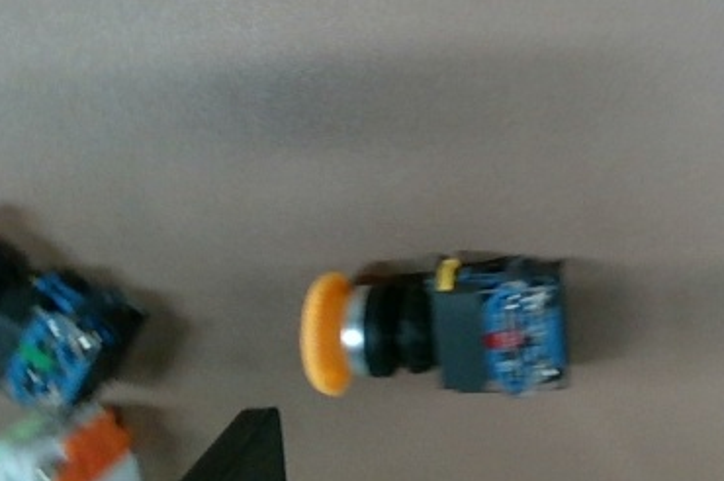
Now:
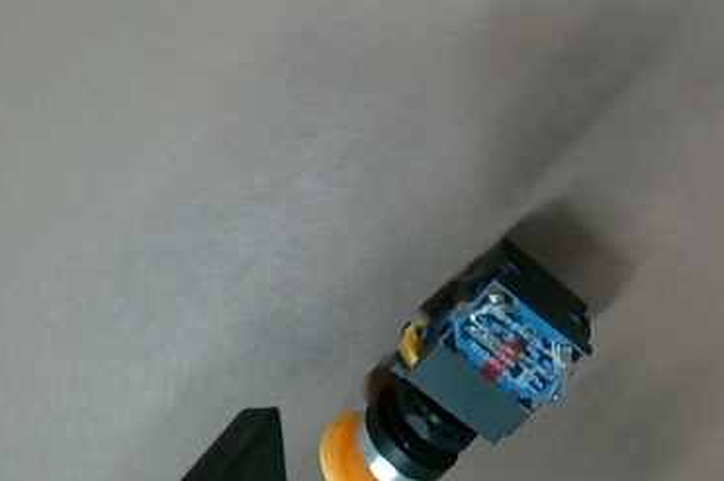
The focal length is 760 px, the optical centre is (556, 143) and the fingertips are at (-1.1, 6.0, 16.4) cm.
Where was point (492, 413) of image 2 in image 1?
[463, 368]
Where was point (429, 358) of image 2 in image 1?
[457, 297]
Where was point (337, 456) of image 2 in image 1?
[325, 301]
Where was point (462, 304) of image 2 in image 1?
[513, 282]
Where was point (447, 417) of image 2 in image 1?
[428, 343]
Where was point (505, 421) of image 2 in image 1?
[467, 382]
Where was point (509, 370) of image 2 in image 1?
[500, 352]
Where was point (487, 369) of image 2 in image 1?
[488, 338]
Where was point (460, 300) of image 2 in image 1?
[510, 277]
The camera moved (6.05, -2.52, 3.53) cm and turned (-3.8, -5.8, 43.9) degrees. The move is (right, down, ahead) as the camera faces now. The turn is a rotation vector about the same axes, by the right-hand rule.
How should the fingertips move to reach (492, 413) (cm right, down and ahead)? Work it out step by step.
Same point in image 1: (463, 368)
Lens distortion: small
With the camera's turn undone = (463, 368) rotated by (3.8, 5.8, -43.9) degrees = (695, 293)
Parallax in x = 695 - 492 = 203 px
Pixels from centre = 695 - 556 = 139 px
Depth = (focal length * move right - pixels from centre * move ahead) / parallax = (760 * 6.05 - 139 * 3.53) / 203 = (4598 - 490.67) / 203 = 4107.33 / 203 = 20.2 cm
Right of the camera = (x - centre x) * depth / focal length = (492 - 556) * 20.2 / 760 = -1.7 cm
Down from the camera = (y - centre y) * depth / focal length = (413 - 143) * 20.2 / 760 = 7.2 cm
From the fingertips = (right, down, depth) - fingertips = (-1.7, 7.2, 20.2) - (-1.1, 6.0, 16.4) = (-0.6, 1.2, 3.8) cm
Is that point where the fingertips would close? no
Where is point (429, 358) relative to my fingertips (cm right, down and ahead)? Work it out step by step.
Same point in image 1: (457, 297)
Lens distortion: small
With the camera's turn undone = (457, 297) rotated by (3.8, 5.8, -43.9) degrees = (642, 247)
Parallax in x = 642 - 429 = 213 px
Pixels from centre = 642 - 556 = 86 px
Depth = (focal length * move right - pixels from centre * move ahead) / parallax = (760 * 6.05 - 86 * 3.53) / 213 = (4598 - 303.58) / 213 = 4294.42 / 213 = 20.2 cm
Right of the camera = (x - centre x) * depth / focal length = (429 - 556) * 20.2 / 760 = -3.4 cm
Down from the camera = (y - centre y) * depth / focal length = (358 - 143) * 20.2 / 760 = 5.7 cm
From the fingertips = (right, down, depth) - fingertips = (-3.4, 5.7, 20.2) - (-1.1, 6.0, 16.4) = (-2.3, -0.3, 3.8) cm
Is that point where the fingertips would close? no
